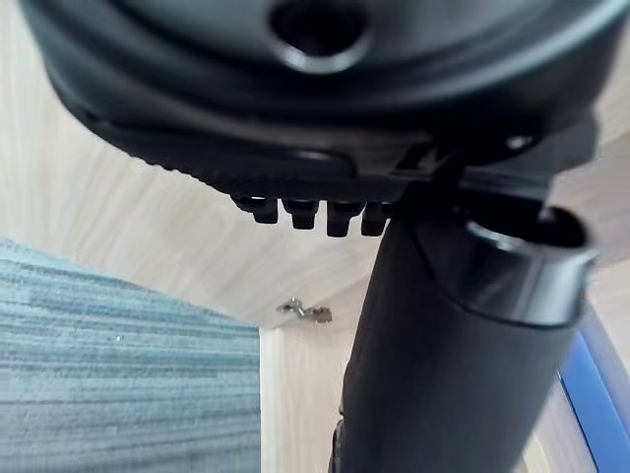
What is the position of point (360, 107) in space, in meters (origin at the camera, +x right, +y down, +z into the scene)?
(0.005, -0.022, 0.046)

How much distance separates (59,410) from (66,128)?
1.260 ft

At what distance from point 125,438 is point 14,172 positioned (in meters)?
0.38

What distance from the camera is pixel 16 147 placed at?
0.27 metres

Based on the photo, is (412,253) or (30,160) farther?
(30,160)

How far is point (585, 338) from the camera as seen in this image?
1.100ft

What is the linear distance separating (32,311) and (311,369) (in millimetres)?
460

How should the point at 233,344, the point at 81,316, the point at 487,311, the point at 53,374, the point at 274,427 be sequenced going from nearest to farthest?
the point at 487,311
the point at 53,374
the point at 81,316
the point at 274,427
the point at 233,344

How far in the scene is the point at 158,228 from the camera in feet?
1.16

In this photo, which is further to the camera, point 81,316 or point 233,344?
point 233,344

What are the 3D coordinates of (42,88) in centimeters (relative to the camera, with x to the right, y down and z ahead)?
(-22.0, -12.5, 22.0)

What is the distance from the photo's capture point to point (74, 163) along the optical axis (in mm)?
279

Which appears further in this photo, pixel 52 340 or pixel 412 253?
pixel 52 340

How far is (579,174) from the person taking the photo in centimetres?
26.2

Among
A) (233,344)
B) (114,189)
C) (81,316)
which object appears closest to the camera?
(114,189)

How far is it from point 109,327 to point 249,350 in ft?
0.81

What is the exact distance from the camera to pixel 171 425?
1.548 feet

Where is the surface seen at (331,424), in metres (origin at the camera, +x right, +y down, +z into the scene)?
(0.007, 0.342, 0.575)

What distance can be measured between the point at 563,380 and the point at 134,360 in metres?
0.60

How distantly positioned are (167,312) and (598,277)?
720mm

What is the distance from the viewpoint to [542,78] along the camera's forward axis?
4.1cm

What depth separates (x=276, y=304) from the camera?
50.7 cm

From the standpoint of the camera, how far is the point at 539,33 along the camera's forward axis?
37 mm
